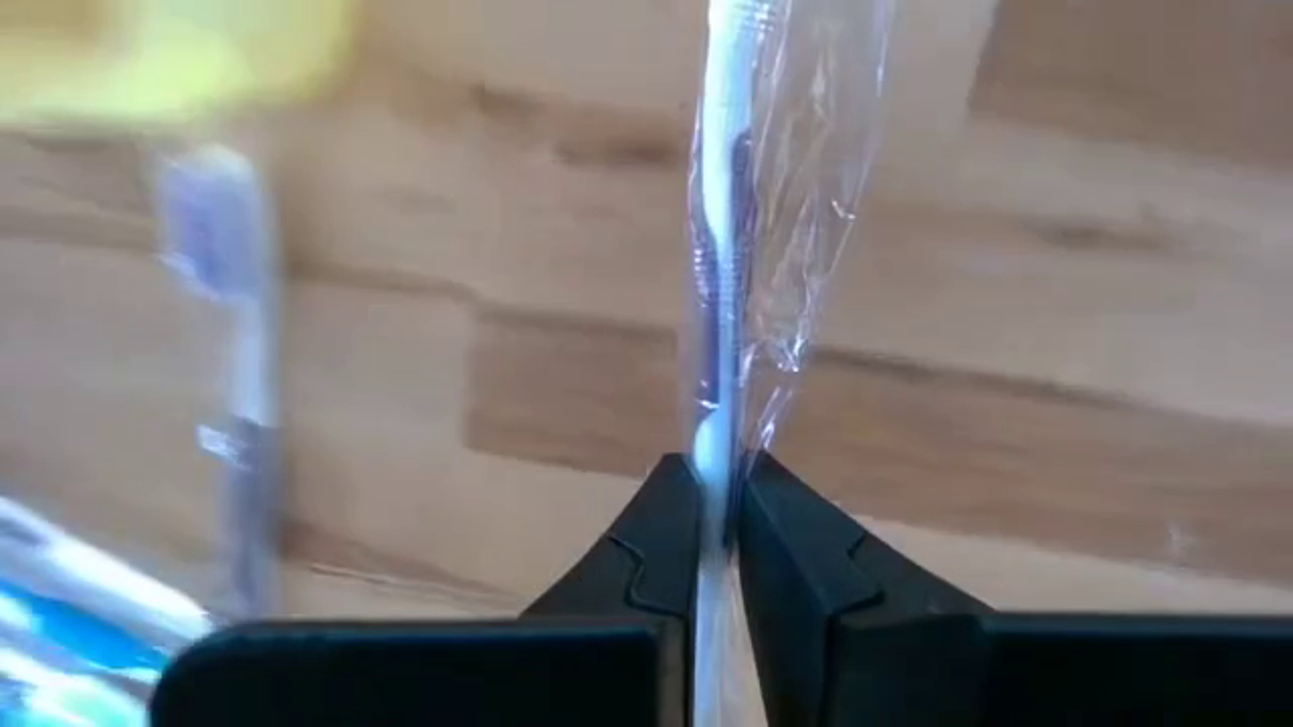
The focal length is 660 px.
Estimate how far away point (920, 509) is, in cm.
16.9
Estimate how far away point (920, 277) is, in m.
0.151
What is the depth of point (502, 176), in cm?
14.7
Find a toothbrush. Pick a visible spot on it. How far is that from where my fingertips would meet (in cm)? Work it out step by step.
Where the fingertips would meet: at (722, 473), depth ≈ 10.9 cm
Toothbrush: at (217, 221), depth ≈ 15.3 cm
Ahead = object depth - fingertip depth = 15.3 - 10.9 = 4.4 cm
Right of the fingertips ≈ -11.5 cm
Down from the fingertips ≈ -5.2 cm
Straight-line distance = √(ahead² + right² + down²) = √(4.4² + (-11.5)² + (-5.2)²) = 13.4 cm
